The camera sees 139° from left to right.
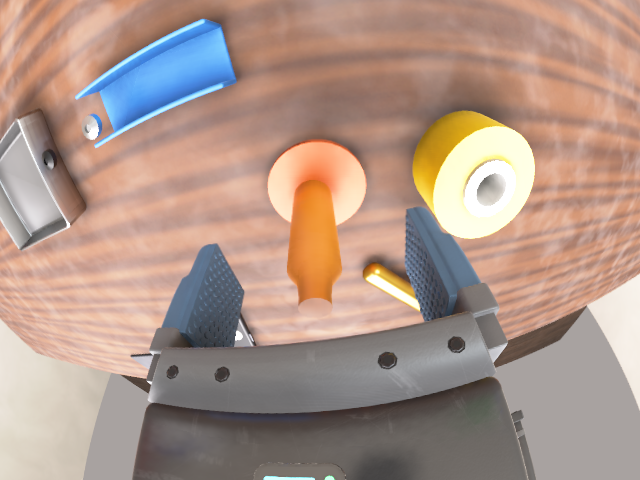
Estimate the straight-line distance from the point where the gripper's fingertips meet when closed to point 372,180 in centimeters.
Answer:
7.8

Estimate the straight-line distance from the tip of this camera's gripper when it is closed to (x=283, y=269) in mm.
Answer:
102

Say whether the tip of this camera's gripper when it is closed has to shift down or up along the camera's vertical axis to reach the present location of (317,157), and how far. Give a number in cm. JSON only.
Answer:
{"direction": "up", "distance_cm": 5.9}

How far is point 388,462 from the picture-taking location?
0.124 ft

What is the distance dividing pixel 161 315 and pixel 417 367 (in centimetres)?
31.5

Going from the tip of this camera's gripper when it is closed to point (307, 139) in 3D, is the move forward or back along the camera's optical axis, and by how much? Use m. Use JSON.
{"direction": "forward", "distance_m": 0.027}

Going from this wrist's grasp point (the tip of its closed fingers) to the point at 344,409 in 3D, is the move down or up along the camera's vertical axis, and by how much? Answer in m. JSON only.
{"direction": "down", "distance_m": 0.030}

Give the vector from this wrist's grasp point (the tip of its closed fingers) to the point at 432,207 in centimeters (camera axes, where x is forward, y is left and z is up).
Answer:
(2.0, -7.1, 2.8)

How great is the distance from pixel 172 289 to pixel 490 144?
298 millimetres

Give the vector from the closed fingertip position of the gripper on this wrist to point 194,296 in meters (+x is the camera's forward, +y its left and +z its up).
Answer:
(-0.034, 0.048, -0.015)

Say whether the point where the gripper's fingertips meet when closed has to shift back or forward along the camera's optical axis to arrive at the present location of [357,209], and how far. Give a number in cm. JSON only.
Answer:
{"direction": "forward", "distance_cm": 6.1}

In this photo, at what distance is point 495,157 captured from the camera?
12.6 centimetres

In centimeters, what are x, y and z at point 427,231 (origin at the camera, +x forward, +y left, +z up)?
(9.9, -4.3, 0.3)

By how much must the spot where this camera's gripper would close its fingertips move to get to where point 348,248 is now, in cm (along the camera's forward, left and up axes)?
(8.4, -2.6, 0.1)

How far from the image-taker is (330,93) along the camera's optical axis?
140 millimetres

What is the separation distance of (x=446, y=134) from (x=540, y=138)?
108mm

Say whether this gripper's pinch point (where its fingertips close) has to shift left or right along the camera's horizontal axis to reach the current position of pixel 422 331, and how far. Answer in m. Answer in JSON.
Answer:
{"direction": "right", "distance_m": 0.028}

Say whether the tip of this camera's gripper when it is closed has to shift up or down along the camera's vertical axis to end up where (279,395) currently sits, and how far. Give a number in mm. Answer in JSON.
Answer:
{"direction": "down", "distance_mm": 29}

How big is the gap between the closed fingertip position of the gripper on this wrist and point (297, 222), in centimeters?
2.0

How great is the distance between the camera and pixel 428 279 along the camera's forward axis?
0.10 meters
